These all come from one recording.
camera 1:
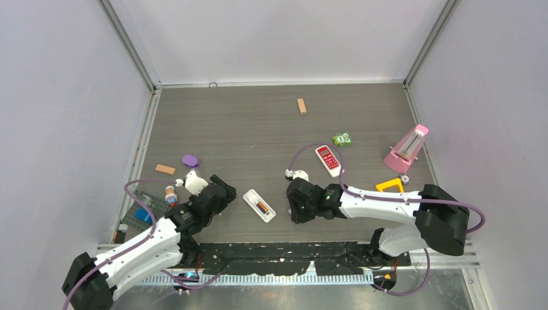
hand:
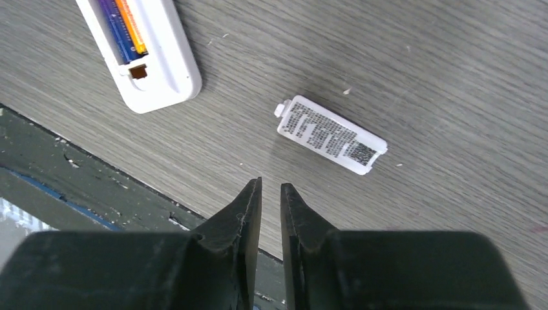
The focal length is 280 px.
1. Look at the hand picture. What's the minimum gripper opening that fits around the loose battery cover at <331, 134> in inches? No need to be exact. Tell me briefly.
Just about 1 inch.
